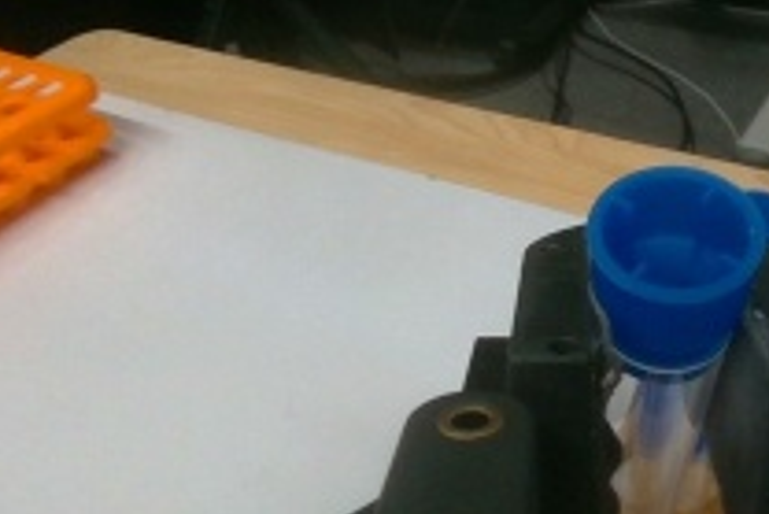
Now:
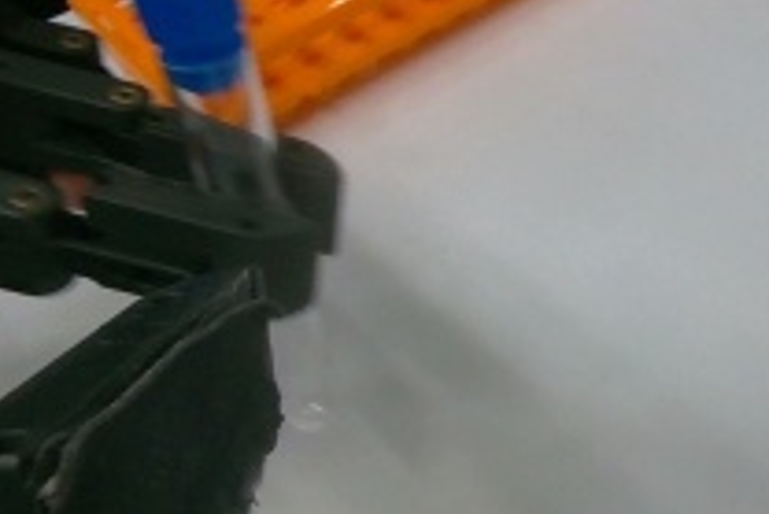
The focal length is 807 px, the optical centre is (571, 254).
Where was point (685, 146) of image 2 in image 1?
[172, 331]
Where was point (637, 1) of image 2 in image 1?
[146, 197]
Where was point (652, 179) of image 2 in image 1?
[136, 370]
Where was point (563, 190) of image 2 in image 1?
[48, 400]
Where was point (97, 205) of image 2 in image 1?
moved
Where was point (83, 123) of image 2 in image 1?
moved
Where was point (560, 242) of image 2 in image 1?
[37, 453]
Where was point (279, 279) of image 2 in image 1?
out of view
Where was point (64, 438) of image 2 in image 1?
on the gripper
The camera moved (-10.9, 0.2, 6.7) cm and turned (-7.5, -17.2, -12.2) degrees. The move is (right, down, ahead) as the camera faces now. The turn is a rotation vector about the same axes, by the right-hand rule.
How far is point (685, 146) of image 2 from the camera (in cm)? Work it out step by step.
Match in image 1: (172, 331)
Lens distortion: small
With the camera's turn undone = (172, 331) rotated by (7.5, 17.2, 12.2) degrees = (444, 169)
Disparity in x = 444 - 685 = -241 px
Pixels from centre = 444 - 571 = -127 px
Depth = (focal length * move right - pixels from centre * move ahead) / disparity = (807 * (-10.9) - (-127) * 6.7) / (-241) = (-8796.3 - (-850.9)) / (-241) = -7945.4 / (-241) = 33.0 cm
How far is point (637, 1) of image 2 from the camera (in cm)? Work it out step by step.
Match in image 1: (146, 197)
Lens distortion: small
With the camera's turn undone = (146, 197) rotated by (7.5, 17.2, 12.2) degrees = (443, 42)
Disparity in x = 443 - 637 = -194 px
Pixels from centre = 443 - 571 = -128 px
Depth = (focal length * move right - pixels from centre * move ahead) / disparity = (807 * (-10.9) - (-128) * 6.7) / (-194) = (-8796.3 - (-857.6)) / (-194) = -7938.7 / (-194) = 40.9 cm
